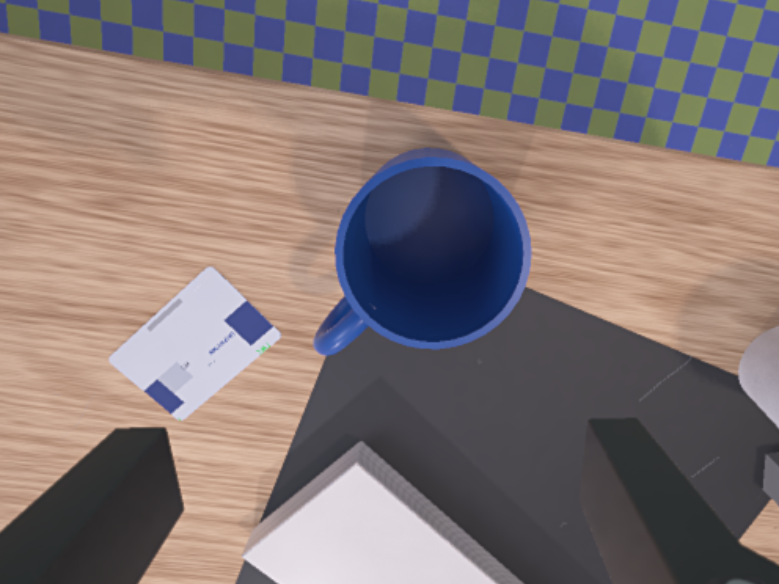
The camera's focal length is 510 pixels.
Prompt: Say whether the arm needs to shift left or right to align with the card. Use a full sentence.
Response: The lateral correction needed for the card is to the left.

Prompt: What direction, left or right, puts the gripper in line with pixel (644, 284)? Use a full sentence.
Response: The side of the gripper that pixel (644, 284) is on is the right.

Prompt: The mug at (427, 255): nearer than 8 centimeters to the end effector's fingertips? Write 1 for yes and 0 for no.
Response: 0

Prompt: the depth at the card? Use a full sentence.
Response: The card sits 28.5 centimeters from the camera.

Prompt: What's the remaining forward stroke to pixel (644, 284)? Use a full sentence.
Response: The axial distance from the jaws to pixel (644, 284) is 18.4 centimeters.

